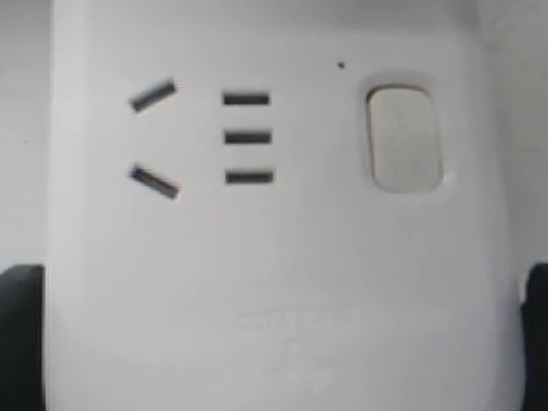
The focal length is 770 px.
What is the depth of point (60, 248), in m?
0.113
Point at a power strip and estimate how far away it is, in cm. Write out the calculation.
Position in the image: (283, 291)
Edges: (52, 150), (496, 150)
Span in pixels = 496 − 52 = 444 px
True span ≈ 7.1 cm
Depth = focal length × true span ÷ span in pixels = 770 × 7.1 ÷ 444 = 12.3 cm
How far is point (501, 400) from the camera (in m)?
0.115
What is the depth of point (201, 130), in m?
0.120
